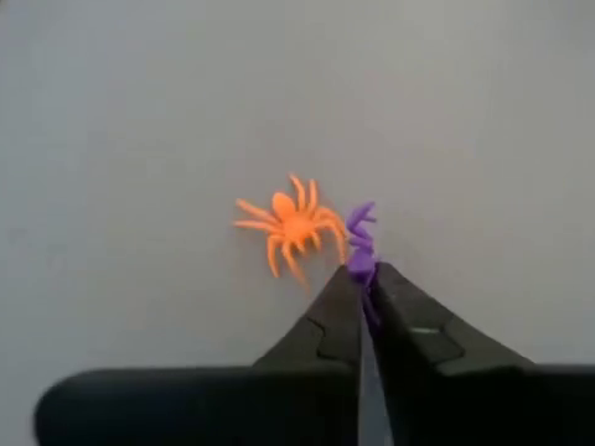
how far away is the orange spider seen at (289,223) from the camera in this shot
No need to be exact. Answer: Its depth is about 0.12 m.
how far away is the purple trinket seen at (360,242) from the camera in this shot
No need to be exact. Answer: Its depth is about 0.12 m.
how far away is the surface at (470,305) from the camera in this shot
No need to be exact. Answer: Its depth is about 0.11 m.
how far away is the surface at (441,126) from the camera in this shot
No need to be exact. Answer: Its depth is about 0.14 m.
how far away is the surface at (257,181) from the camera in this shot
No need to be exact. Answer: Its depth is about 0.13 m.
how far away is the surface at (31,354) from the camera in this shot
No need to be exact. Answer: Its depth is about 0.10 m.
